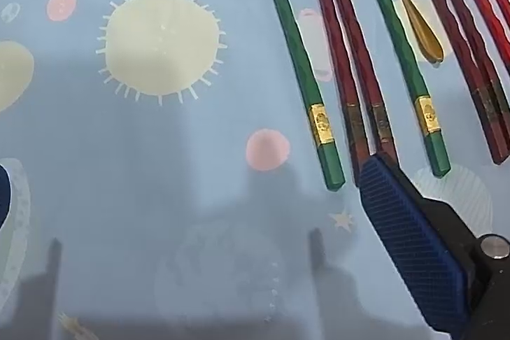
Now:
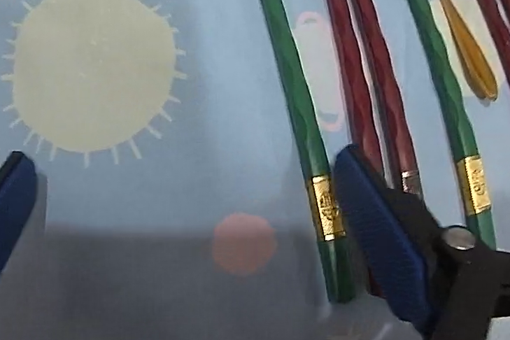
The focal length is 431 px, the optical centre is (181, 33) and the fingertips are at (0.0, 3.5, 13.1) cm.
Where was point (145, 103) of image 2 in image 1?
[199, 64]
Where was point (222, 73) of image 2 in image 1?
[249, 47]
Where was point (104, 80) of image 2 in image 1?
[171, 51]
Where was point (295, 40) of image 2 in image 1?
[298, 26]
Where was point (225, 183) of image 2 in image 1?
[254, 113]
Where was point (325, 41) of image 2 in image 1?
[318, 26]
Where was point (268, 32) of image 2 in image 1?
[280, 21]
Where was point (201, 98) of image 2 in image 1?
[236, 62]
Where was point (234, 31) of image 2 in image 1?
[257, 21]
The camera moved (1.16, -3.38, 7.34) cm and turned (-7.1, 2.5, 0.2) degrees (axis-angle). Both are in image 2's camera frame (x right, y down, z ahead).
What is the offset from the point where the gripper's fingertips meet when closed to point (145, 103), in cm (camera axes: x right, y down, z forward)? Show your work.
Match in image 1: (199, 64)
Lens distortion: small
Corrected for the turn = (199, 64) rotated by (7.1, -2.5, -0.2) degrees = (180, 10)
Shift in y = 10 - 103 = -93 px
Pixels from centre = 10 - 33 = -23 px
Depth = (focal length × move down - pixels from centre × move ahead) / shift = (431 × (-3.38) - (-23) × 7.34) / (-93) = (-1456.78 - (-168.82)) / (-93) = -1287.96 / (-93) = 13.8 cm
Right of the camera = (x - centre x) × depth / focal length = (145 - 181) × 13.8 / 431 = -1.2 cm
Down from the camera = (y - centre y) × depth / focal length = (103 - 33) × 13.8 / 431 = 2.2 cm
From the fingertips = (right, down, depth) - fingertips = (-1.2, 2.2, 13.8) - (0.0, 3.5, 13.1) = (-1.2, -1.3, 0.7) cm
Between the fingers? maybe
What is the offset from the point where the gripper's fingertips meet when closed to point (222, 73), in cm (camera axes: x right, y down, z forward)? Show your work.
Match in image 1: (249, 47)
Lens distortion: small
Corrected for the turn = (249, 47) rotated by (7.1, -2.5, -0.2) degrees = (230, -7)
Shift in y = -7 - 73 = -80 px
Pixels from centre = -7 - 33 = -40 px
Depth = (focal length × move down - pixels from centre × move ahead) / shift = (431 × (-3.38) - (-40) × 7.34) / (-80) = (-1456.78 - (-293.6)) / (-80) = -1163.18 / (-80) = 14.5 cm
Right of the camera = (x - centre x) × depth / focal length = (222 - 181) × 14.5 / 431 = 1.4 cm
Down from the camera = (y - centre y) × depth / focal length = (73 - 33) × 14.5 / 431 = 1.3 cm
From the fingertips = (right, down, depth) - fingertips = (1.4, 1.3, 14.5) - (0.0, 3.5, 13.1) = (1.4, -2.2, 1.4) cm
Between the fingers? no
